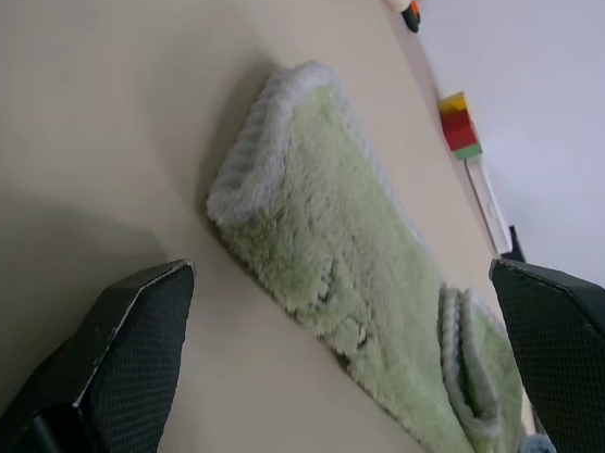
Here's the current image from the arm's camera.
The camera's distance to the spot at (x=63, y=111) comes out to 8.3cm.
The 3D distance between the spot at (x=82, y=285) and the spot at (x=72, y=153) comes to 2.6cm.
From the camera's viewpoint, the closer of the spot at (x=140, y=84) and the spot at (x=58, y=167) is the spot at (x=58, y=167).
From the lens, the spot at (x=544, y=309) is about 7.7cm away.
